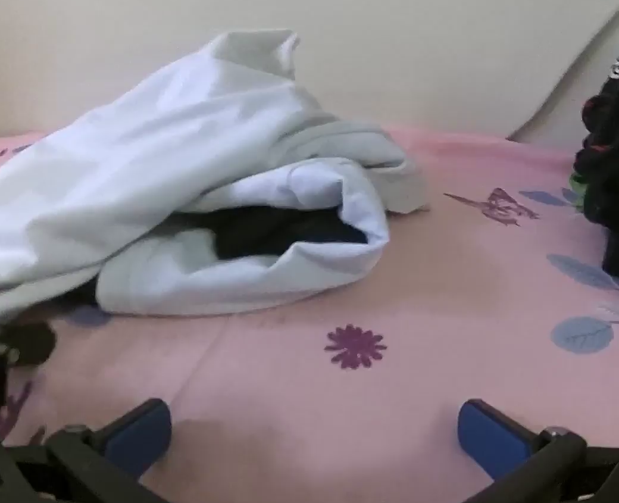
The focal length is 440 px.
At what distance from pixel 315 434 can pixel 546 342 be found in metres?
0.119

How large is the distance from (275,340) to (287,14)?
1.242 feet

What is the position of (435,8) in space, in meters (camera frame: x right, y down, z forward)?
(0.123, -0.247, 0.386)

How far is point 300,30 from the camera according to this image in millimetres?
433

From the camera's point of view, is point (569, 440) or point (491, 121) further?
point (491, 121)

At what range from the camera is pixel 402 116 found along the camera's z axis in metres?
0.450

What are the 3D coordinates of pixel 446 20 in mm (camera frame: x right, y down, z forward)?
(134, -235, 388)

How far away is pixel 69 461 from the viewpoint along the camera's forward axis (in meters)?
0.070

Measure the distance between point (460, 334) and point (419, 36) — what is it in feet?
1.107

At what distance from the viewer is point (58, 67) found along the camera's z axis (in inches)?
20.14

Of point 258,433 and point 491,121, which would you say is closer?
point 258,433

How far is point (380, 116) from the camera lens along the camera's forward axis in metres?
0.457

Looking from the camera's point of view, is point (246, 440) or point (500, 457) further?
point (246, 440)

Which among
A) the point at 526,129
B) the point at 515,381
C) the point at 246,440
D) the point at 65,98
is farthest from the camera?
the point at 65,98

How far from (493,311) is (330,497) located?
0.417 ft

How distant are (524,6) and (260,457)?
44.8cm

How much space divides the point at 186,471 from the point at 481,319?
148 millimetres

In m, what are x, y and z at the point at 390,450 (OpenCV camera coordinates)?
(0.028, 0.068, 0.139)

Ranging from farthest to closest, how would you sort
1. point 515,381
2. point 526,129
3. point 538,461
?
point 526,129
point 515,381
point 538,461

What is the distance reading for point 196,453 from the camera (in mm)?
137

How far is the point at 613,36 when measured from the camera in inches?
13.20

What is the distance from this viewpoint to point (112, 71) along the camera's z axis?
501mm

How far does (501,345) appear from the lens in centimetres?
18.5
